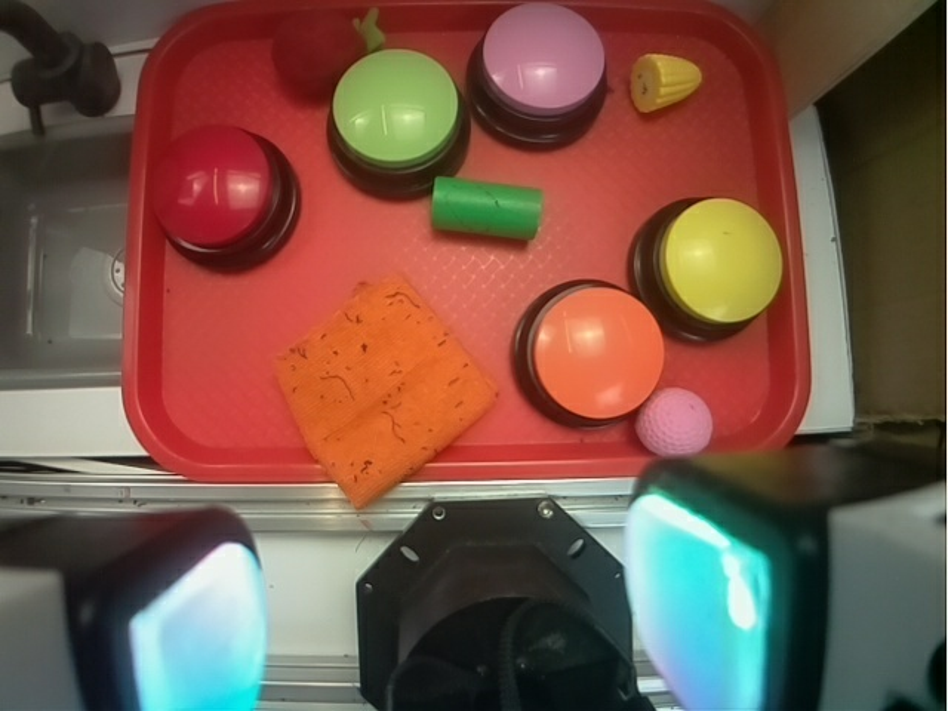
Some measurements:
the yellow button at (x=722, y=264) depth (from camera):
0.266 m
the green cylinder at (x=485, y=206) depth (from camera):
0.277 m
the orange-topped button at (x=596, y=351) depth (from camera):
0.270 m
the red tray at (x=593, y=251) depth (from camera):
0.301 m
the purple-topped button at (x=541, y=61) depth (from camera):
0.276 m
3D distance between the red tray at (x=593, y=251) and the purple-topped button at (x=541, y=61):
0.115 m
